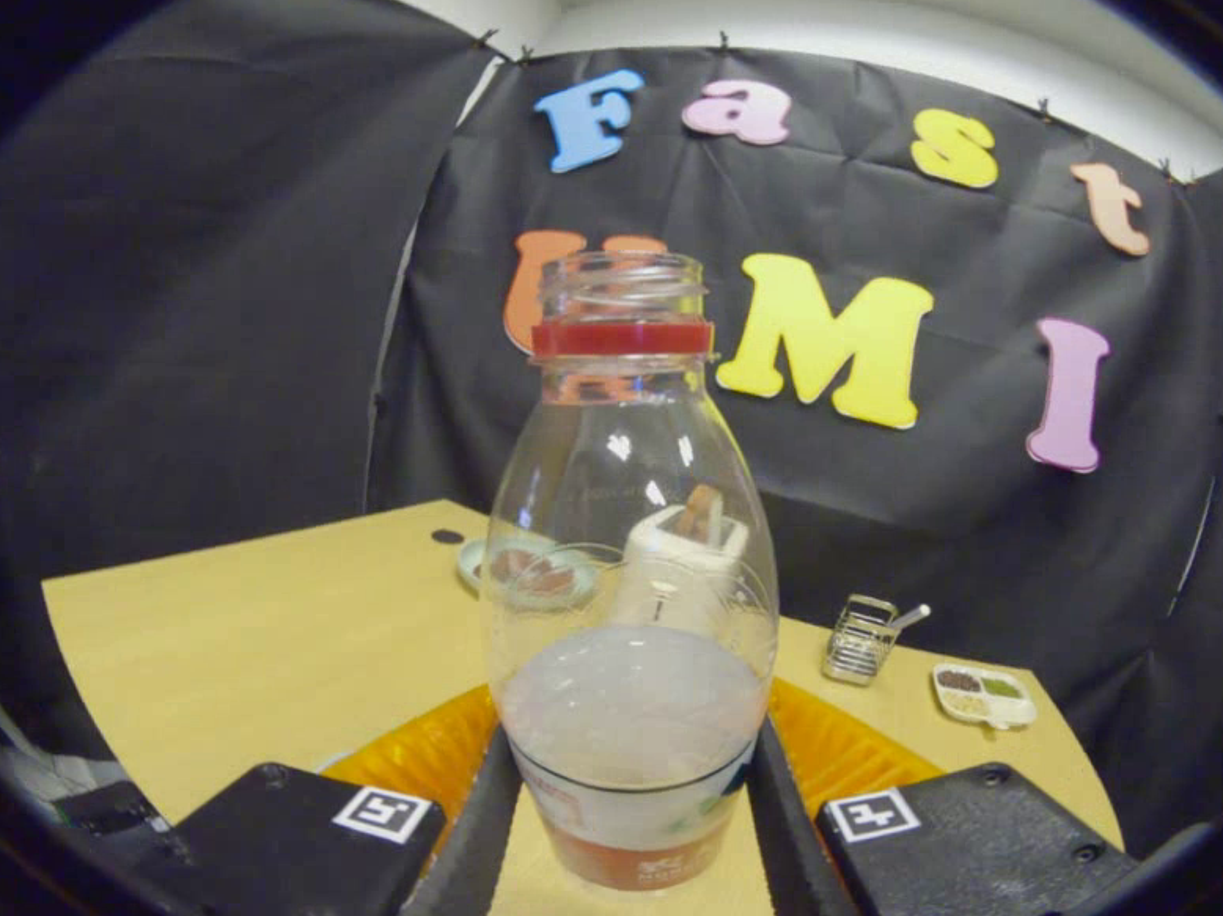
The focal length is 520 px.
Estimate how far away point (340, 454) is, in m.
1.040
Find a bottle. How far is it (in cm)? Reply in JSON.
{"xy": [628, 575], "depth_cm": 8.7}
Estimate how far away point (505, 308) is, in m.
1.002
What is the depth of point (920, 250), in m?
0.736
